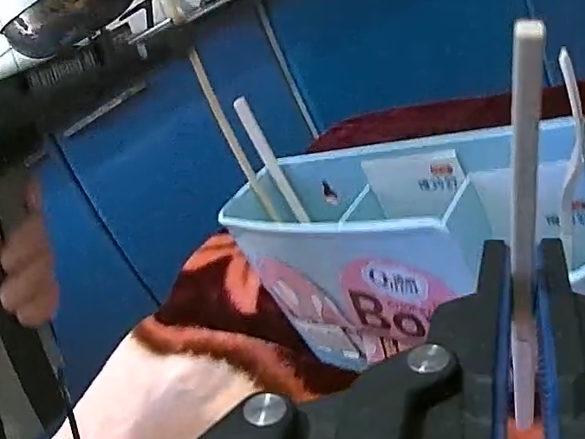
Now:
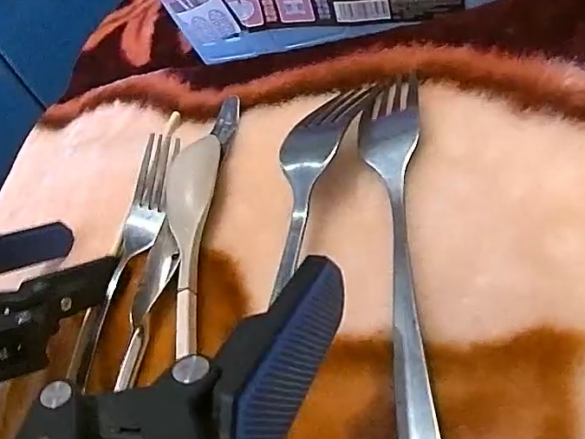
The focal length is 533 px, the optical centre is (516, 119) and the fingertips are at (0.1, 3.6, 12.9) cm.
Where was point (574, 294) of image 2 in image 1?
out of view
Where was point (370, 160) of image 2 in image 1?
out of view
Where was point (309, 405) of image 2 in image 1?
out of view
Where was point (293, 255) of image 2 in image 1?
out of view
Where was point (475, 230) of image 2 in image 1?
out of view
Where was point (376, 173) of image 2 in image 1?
out of view
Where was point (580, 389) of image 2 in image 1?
out of view
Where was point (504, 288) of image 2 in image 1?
out of view
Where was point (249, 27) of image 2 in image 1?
[369, 359]
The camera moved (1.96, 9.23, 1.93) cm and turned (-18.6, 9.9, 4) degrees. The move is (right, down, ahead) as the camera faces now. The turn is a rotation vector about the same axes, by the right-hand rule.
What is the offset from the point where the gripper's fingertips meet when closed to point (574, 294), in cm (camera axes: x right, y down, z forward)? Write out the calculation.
Match in image 1: out of view, so can't triangulate
Depth ≈ 13.2 cm
Right of the camera ≈ 1.5 cm
Down from the camera ≈ 4.5 cm
From the fingertips = (right, down, depth) − fingertips = (1.5, 4.5, 13.2) − (0.1, 3.6, 12.9) = (1.4, 0.9, 0.3) cm
Between the fingers? yes
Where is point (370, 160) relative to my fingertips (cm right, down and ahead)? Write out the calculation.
Match in image 1: out of view, so can't triangulate
Depth ≈ 17.6 cm
Right of the camera ≈ -5.0 cm
Down from the camera ≈ 1.4 cm
From the fingertips = (right, down, depth) − fingertips = (-5.0, 1.4, 17.6) − (0.1, 3.6, 12.9) = (-5.1, -2.2, 4.7) cm
Between the fingers? no
